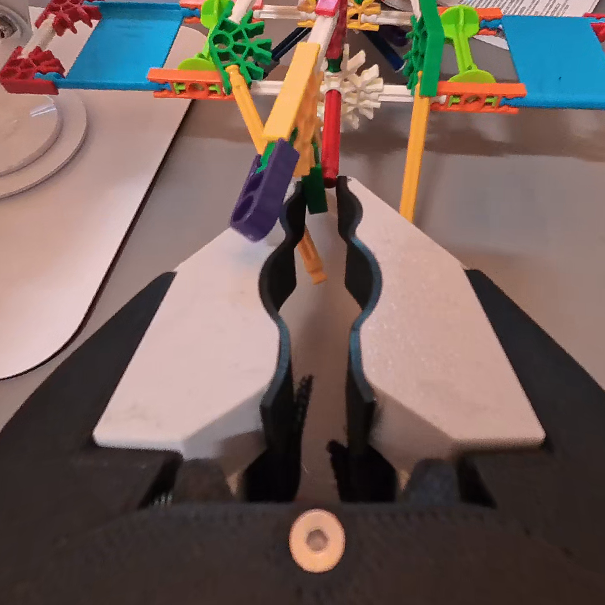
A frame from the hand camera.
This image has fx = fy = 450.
Can you estimate how far the red rod located at (331,125) is from the multicoloured construction-toy model located at (342,50)?
about 3.4 cm

Can you estimate how far the point at (148,89) is from the point at (411,427)?
about 16.3 cm

Can you estimate how far the point at (428,152) is from the grey table located at (538,217)?
about 6.4 cm

Can you estimate how far the point at (6,310) is from the point at (183,168)?
about 9.9 cm

Can you estimate how far the point at (310,411) is from the point at (233,379)?
about 10.6 cm

